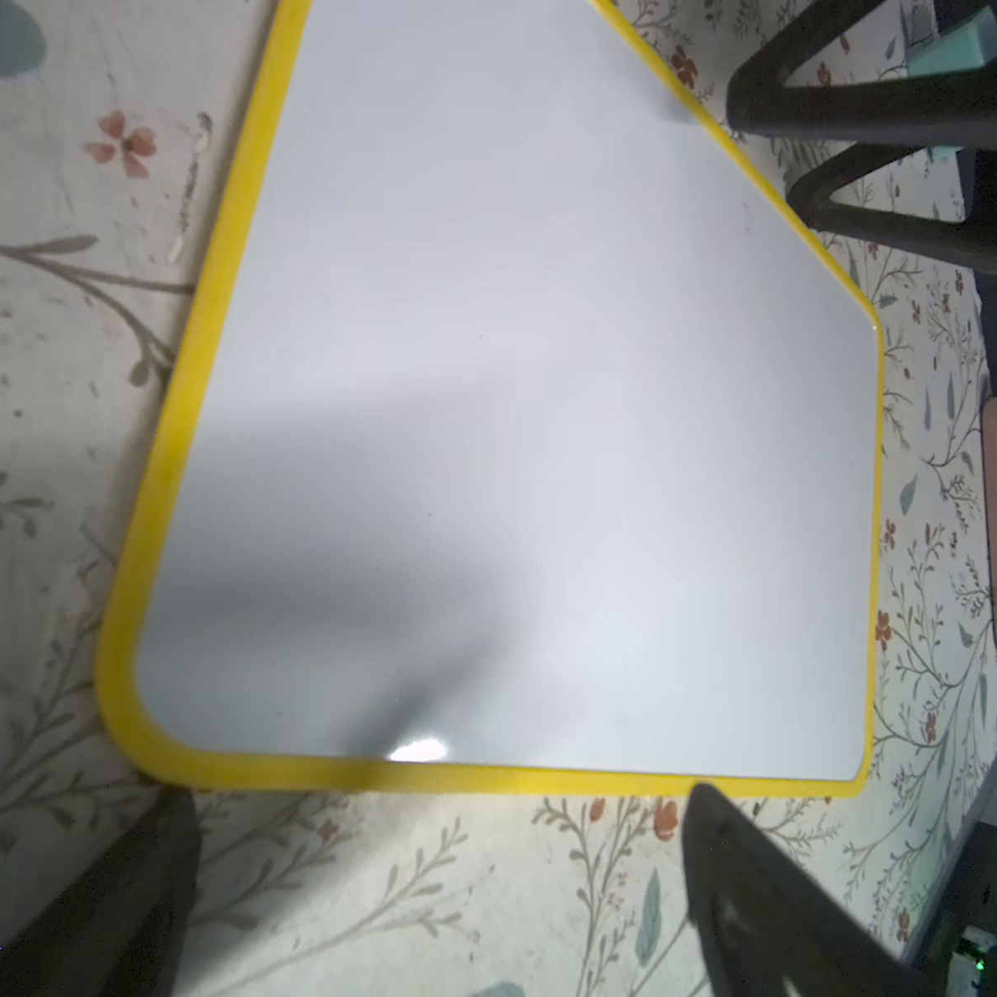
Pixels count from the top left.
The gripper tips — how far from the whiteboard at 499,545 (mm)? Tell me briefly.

About 59 millimetres.

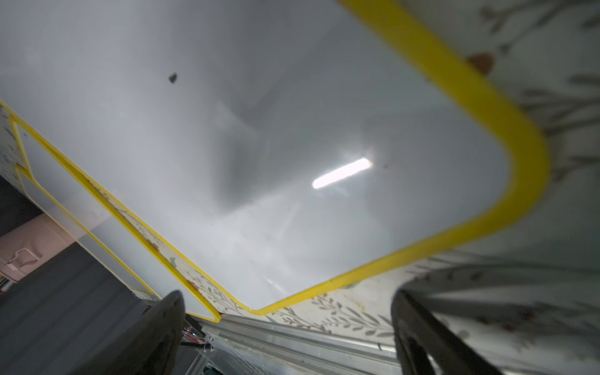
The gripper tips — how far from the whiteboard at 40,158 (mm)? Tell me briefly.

About 336 millimetres.

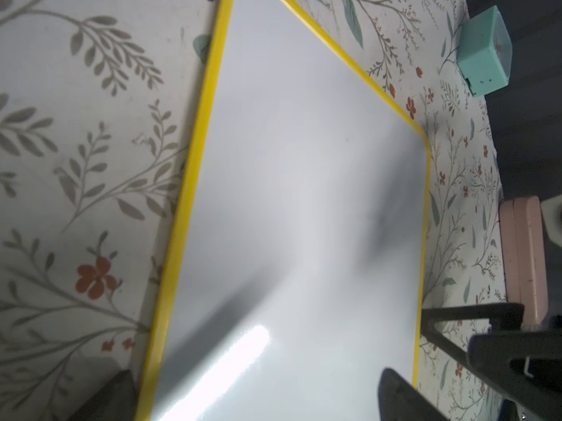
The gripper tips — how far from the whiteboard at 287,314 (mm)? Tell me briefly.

About 47 millimetres.

